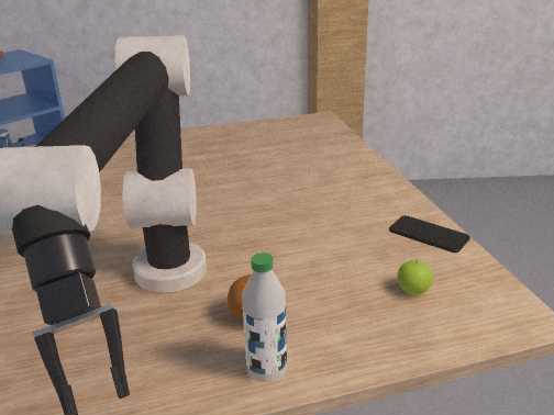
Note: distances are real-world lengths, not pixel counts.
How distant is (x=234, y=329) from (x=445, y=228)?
1.707 ft

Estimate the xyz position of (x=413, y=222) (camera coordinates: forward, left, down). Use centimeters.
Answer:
(126.3, -29.5, 3.2)

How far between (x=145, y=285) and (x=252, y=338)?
313 mm

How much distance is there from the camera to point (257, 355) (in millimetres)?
854

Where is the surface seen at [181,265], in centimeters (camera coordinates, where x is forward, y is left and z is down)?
(109.3, 17.5, 10.6)

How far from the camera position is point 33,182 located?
2.149 ft

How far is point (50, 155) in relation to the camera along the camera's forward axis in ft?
2.20

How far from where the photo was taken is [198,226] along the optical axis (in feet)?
4.22

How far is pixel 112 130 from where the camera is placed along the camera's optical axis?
0.80 meters

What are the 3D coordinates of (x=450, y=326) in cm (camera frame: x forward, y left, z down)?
(97.3, -28.8, 19.8)

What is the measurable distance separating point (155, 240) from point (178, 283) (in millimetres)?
88

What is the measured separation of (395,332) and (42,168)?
1.969ft

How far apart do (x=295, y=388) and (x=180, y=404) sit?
16.5cm

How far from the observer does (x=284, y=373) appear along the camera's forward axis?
2.916 feet

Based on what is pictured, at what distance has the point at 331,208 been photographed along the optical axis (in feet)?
4.42

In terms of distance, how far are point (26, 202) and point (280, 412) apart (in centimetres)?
44.1

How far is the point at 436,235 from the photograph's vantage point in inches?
47.76

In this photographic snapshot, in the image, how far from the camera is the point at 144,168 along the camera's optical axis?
40.16 inches
